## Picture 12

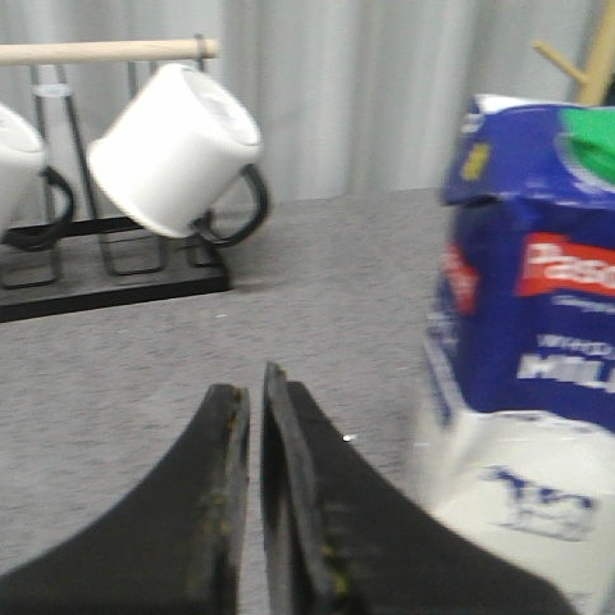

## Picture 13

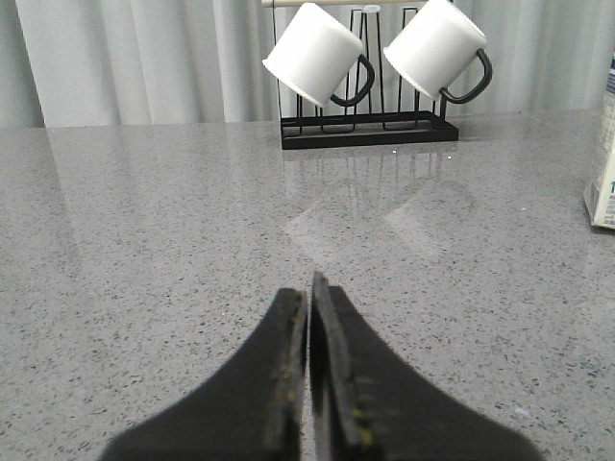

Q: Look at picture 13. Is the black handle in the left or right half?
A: Right
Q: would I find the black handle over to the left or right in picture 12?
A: Left
